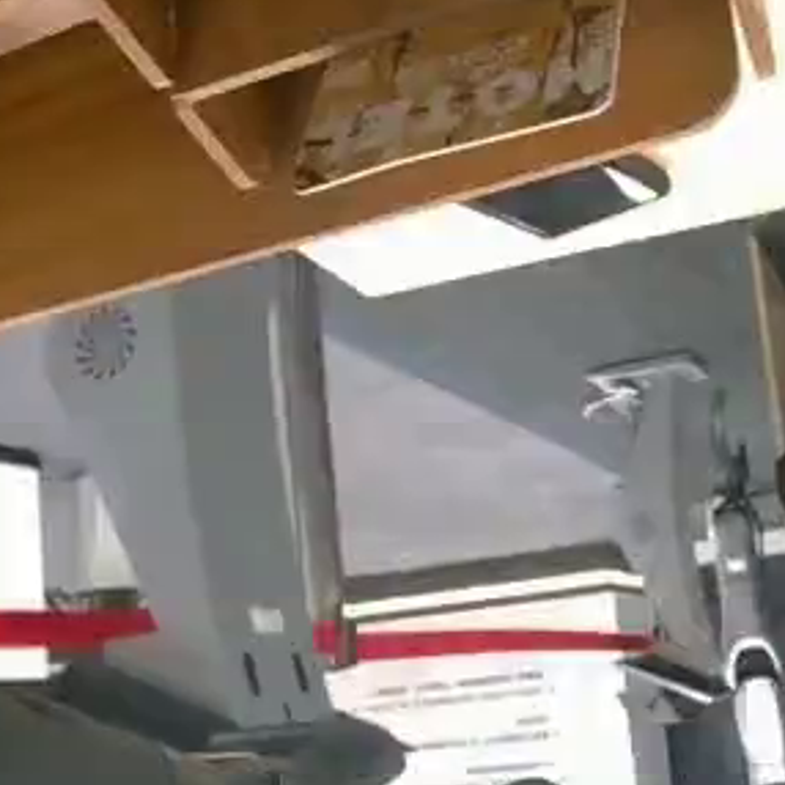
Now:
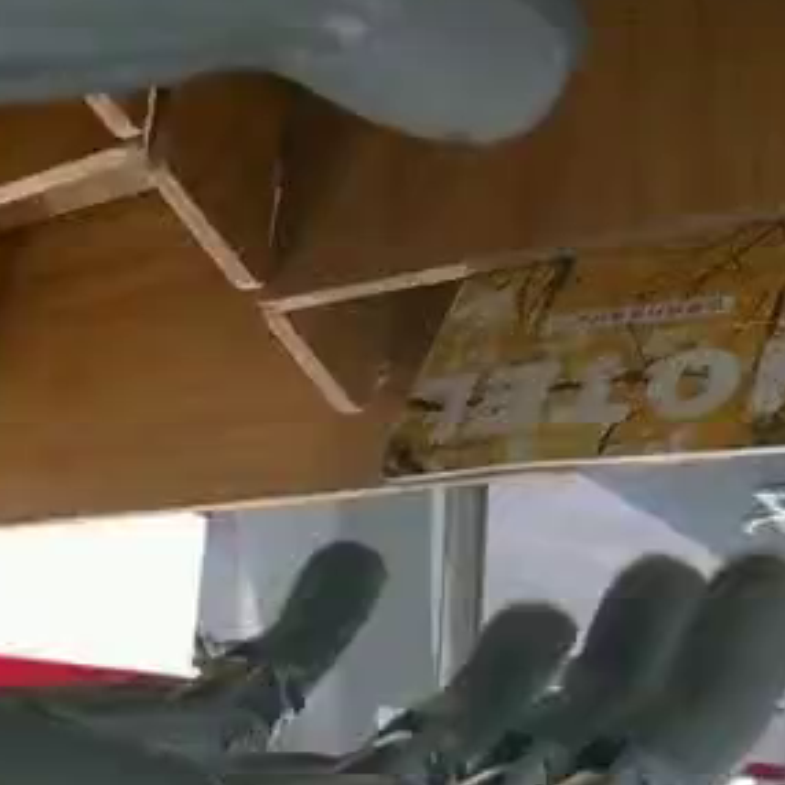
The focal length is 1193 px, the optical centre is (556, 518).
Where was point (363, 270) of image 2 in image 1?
[251, 59]
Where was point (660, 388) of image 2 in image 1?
[482, 100]
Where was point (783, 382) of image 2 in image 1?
[563, 82]
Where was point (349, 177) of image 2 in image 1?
out of view
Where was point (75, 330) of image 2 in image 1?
out of view
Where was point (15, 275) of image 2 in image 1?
out of view
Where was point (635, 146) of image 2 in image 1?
out of view
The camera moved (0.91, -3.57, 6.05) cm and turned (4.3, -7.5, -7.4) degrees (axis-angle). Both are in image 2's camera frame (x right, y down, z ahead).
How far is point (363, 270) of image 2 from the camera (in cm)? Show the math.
Same point in image 1: (251, 59)
Lens distortion: small
With the camera's turn undone = (251, 59) rotated by (-4.3, 7.5, 7.4) degrees = (471, 144)
Disparity in y = 144 - 270 = -126 px
Pixels from centre = 144 - 518 = -374 px
Depth = (focal length * move down - pixels from centre * move ahead) / disparity = (1193 * (-3.57) - (-374) * 6.05) / (-126) = (-4259.01 - (-2262.7)) / (-126) = -1996.31 / (-126) = 15.8 cm
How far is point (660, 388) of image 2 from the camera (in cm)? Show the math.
Same point in image 1: (482, 100)
Lens distortion: small
With the camera's turn undone = (482, 100) rotated by (-4.3, 7.5, 7.4) degrees = (686, 201)
Disparity in y = 201 - 388 = -187 px
Pixels from centre = 201 - 518 = -317 px
Depth = (focal length * move down - pixels from centre * move ahead) / disparity = (1193 * (-3.57) - (-317) * 6.05) / (-187) = (-4259.01 - (-1917.85)) / (-187) = -2341.16 / (-187) = 12.5 cm
